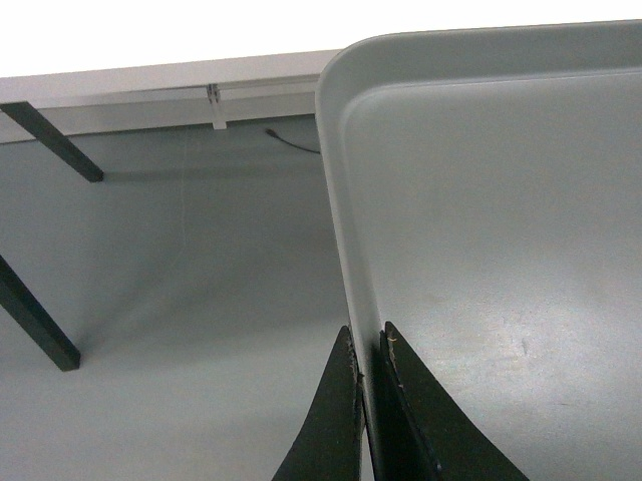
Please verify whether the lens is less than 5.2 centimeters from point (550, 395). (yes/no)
No

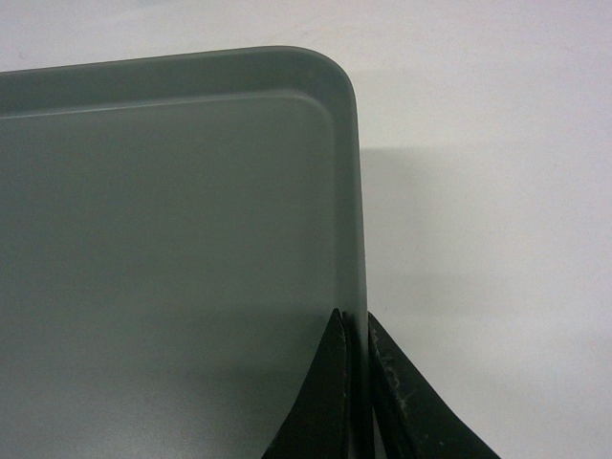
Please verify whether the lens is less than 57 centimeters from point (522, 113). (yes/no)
Yes

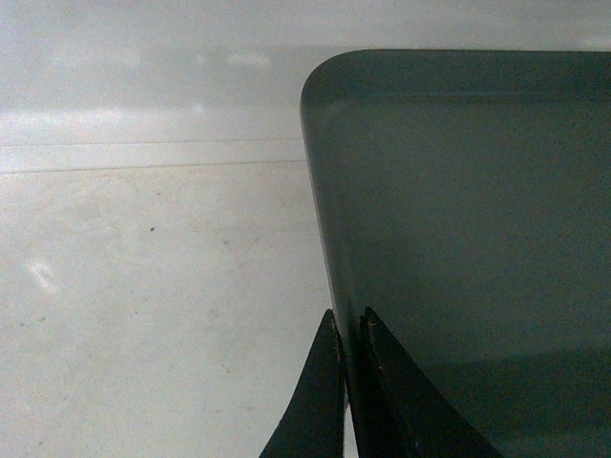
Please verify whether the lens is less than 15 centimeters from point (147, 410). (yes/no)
No

